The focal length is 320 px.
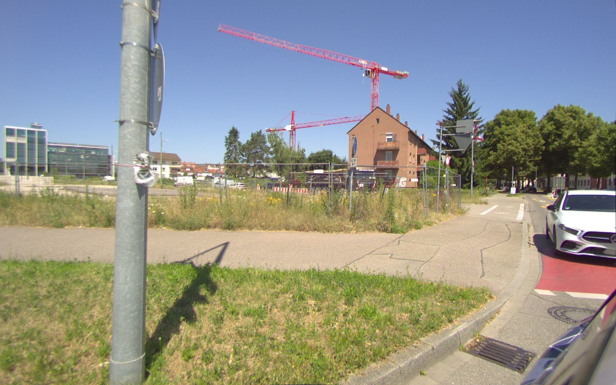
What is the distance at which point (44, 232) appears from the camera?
839 cm

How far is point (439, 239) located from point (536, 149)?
2525 inches

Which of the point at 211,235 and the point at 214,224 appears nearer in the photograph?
the point at 211,235

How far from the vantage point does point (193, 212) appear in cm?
971

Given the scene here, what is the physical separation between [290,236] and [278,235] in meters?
0.37

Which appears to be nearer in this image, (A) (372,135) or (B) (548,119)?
(A) (372,135)

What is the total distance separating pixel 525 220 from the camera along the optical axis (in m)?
13.8

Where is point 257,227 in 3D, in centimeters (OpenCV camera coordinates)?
(-135, 110, 930)

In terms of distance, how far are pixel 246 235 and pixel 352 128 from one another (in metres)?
45.4

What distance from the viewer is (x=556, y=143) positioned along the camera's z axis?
60363 millimetres

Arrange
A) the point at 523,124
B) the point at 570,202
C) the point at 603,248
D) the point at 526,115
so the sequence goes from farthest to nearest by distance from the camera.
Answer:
the point at 526,115 > the point at 523,124 > the point at 570,202 > the point at 603,248

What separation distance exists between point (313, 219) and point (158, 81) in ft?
24.5

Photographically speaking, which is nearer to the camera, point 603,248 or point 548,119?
point 603,248

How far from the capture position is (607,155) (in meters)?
43.7

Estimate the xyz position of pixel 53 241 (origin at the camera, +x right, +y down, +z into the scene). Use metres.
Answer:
(-5.87, 1.18, 7.46)

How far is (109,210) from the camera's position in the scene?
9473mm

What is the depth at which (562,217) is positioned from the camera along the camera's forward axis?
23.7 ft

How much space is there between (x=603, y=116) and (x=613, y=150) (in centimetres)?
2020

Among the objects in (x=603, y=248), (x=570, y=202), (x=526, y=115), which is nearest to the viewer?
(x=603, y=248)

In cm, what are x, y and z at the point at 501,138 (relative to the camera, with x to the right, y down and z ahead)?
(4216, -1037, 6802)

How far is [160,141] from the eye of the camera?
53.2 meters

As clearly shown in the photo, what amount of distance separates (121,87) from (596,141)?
61.7 metres

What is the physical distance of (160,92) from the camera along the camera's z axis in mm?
2026
